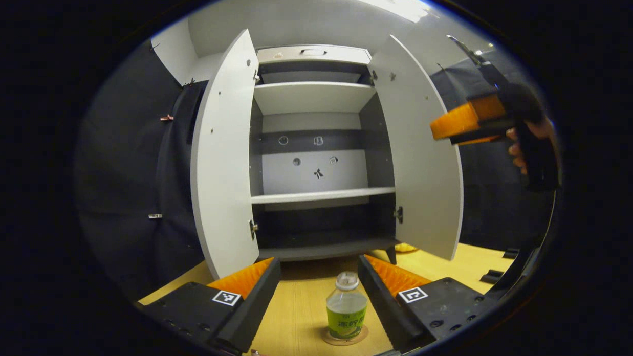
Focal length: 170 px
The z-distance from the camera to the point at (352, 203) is 73.4cm.
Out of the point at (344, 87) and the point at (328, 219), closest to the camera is the point at (344, 87).
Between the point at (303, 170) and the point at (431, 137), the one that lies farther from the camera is the point at (303, 170).
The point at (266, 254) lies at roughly 43.8cm from the camera.
